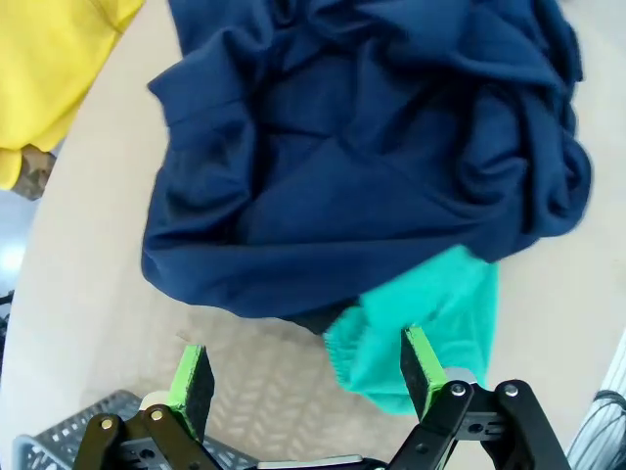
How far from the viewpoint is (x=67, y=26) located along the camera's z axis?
27.3 cm

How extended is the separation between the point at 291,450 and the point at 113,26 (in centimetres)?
50.5

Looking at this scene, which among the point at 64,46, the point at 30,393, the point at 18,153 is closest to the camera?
the point at 30,393

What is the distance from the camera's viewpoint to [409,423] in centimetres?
26.2

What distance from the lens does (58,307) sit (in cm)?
26.5

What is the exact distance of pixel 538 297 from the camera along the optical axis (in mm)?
266

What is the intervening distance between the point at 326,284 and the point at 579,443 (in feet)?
1.996

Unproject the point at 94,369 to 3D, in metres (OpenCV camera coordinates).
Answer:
(-0.199, 0.120, 0.264)

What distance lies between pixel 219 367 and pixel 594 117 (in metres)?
0.436

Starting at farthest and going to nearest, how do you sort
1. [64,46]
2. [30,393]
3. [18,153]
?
[18,153] → [64,46] → [30,393]

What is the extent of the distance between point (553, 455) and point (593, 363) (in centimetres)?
31.4

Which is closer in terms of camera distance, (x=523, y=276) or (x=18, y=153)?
(x=523, y=276)

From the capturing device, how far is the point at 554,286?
266 millimetres

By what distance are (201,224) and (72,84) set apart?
34.9 centimetres

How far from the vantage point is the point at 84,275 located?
26.6 cm

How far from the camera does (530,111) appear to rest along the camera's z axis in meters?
0.119

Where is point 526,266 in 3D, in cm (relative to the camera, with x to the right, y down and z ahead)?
(18.5, 2.5, 26.6)

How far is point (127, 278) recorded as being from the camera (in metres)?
0.266

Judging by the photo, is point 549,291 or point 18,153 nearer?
point 549,291

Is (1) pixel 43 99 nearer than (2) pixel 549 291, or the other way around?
(2) pixel 549 291

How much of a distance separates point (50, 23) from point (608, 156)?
0.610m

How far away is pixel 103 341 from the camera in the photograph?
26.4cm

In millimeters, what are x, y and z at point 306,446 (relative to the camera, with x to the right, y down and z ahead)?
(-5, 174, 262)
